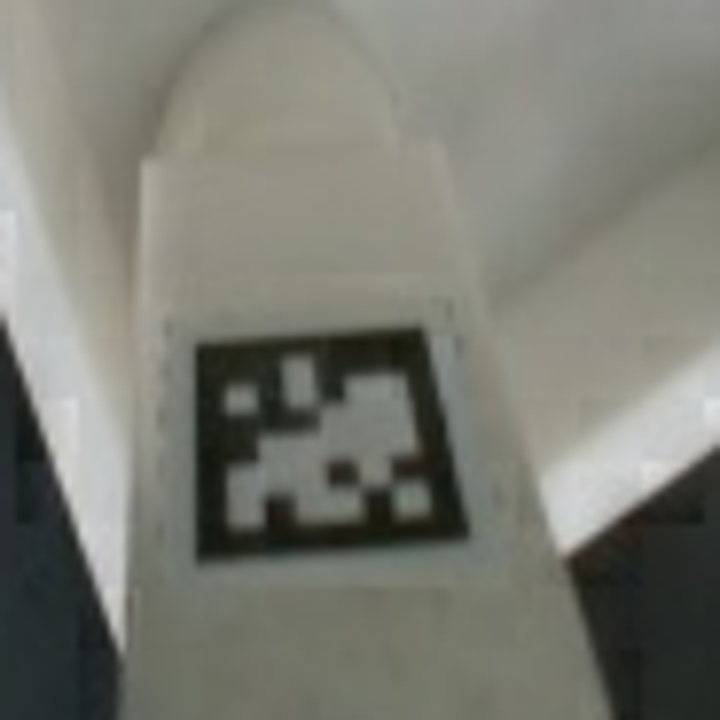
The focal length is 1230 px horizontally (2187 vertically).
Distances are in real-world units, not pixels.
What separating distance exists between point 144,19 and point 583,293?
58 millimetres

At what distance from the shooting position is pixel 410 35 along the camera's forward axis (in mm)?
155

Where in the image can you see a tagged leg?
(348, 559)

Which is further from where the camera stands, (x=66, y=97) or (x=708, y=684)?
(x=708, y=684)

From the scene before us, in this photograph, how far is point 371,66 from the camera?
151 millimetres

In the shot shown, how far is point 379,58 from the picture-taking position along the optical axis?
0.154 metres

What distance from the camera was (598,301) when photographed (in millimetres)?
154

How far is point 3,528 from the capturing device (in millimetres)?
166

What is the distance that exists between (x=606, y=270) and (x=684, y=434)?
0.80 inches

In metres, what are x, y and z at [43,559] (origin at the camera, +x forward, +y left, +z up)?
(0.168, 0.044, -0.015)

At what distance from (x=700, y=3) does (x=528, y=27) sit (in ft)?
0.072

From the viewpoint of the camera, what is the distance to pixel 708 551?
181mm

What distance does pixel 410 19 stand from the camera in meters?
0.154

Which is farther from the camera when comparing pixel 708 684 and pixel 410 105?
pixel 708 684

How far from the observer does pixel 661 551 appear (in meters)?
0.180

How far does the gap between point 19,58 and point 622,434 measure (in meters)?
0.070

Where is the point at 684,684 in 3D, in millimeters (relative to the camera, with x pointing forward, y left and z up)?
(186, -48, -27)
